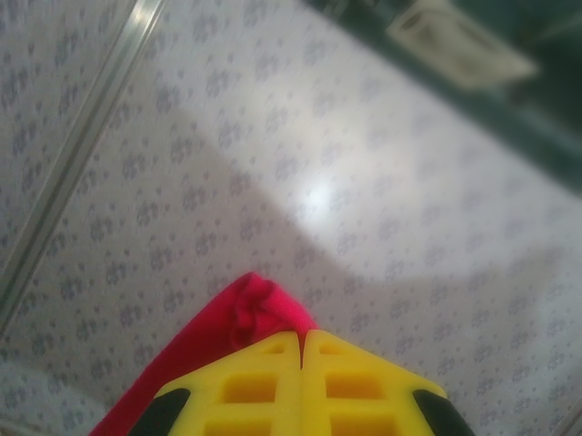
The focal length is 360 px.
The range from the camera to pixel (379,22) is 2859 mm.
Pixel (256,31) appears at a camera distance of 585 mm.
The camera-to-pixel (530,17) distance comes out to 2251 mm.
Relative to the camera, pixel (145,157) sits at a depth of 611 mm.
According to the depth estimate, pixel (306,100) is 619 mm from the camera.
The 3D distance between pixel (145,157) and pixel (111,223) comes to 135 mm.
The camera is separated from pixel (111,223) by 630 mm.
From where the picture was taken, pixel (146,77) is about 582 mm away.
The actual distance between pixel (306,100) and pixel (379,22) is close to 2713 mm.
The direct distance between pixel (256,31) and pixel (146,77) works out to 196 mm.
